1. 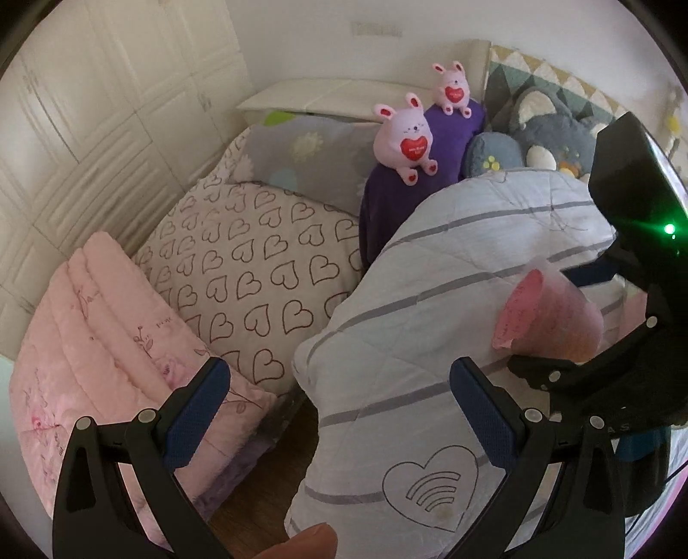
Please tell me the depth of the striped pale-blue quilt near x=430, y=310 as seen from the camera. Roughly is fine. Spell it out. Seven inches.
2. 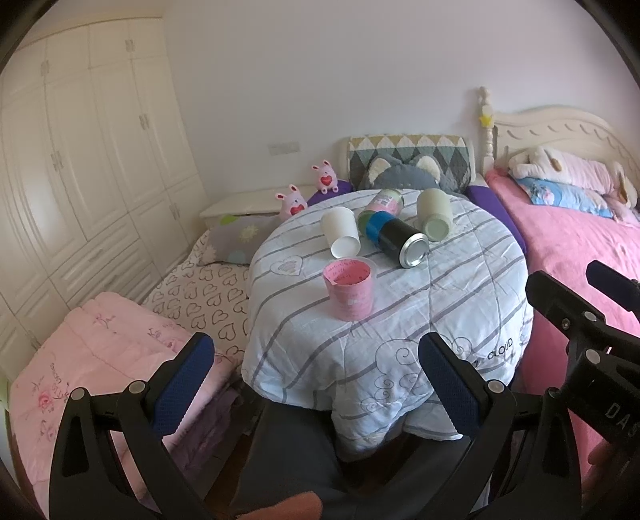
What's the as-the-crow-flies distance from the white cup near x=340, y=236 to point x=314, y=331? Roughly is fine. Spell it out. Seven inches.
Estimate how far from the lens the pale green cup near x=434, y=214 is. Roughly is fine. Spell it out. Sixteen inches.
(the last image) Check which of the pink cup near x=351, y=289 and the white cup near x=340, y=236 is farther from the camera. The white cup.
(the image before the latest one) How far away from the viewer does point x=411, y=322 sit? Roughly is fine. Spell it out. Seven inches.
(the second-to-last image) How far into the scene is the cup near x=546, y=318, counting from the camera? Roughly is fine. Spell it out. Five inches.
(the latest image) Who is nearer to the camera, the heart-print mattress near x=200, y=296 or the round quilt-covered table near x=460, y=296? The round quilt-covered table.
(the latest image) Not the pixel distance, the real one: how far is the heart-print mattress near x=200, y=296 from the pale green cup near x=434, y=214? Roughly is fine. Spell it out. Forty-five inches.
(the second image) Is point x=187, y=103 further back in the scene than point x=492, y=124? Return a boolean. True
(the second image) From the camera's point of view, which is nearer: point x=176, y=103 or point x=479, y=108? Point x=479, y=108.
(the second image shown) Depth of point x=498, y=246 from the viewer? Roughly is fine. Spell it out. Fifteen inches.
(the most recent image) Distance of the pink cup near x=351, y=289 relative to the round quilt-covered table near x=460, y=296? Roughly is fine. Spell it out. Seven inches.
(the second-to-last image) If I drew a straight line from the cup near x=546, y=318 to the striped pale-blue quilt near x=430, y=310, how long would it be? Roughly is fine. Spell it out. Three inches.
